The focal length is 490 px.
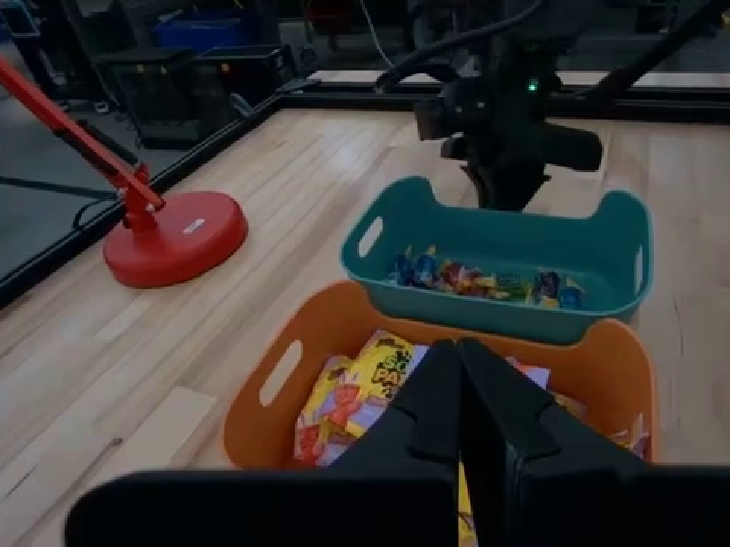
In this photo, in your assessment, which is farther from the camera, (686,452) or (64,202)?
(64,202)

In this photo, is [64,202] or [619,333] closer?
[619,333]

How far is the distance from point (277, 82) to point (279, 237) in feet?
7.109

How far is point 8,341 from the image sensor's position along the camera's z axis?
474 millimetres

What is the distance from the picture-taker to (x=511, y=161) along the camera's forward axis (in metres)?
0.387

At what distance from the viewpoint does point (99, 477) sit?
34.0 centimetres

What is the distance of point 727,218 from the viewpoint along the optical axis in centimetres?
43.6

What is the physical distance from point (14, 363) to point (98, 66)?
11.041 ft

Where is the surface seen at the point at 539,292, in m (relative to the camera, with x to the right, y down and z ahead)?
(0.140, 0.015, 0.387)

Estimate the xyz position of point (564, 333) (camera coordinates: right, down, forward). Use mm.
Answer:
(118, 36, 283)

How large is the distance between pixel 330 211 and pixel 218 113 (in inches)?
99.61

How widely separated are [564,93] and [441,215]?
0.366 metres

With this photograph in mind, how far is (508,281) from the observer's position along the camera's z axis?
40.4 cm

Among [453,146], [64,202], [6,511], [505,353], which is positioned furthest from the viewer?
[64,202]

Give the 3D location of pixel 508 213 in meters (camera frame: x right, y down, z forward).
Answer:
(0.122, -0.051, 0.411)

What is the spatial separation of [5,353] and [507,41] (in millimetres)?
500

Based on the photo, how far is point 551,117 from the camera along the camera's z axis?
0.666 metres

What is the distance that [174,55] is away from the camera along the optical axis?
2764 millimetres

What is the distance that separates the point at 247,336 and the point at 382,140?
37.6 cm

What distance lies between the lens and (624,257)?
36.9cm

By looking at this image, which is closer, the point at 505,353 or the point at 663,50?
the point at 505,353

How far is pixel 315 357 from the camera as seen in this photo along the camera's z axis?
32.8 cm

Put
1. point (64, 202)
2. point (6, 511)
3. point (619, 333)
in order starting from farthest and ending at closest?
point (64, 202) → point (6, 511) → point (619, 333)
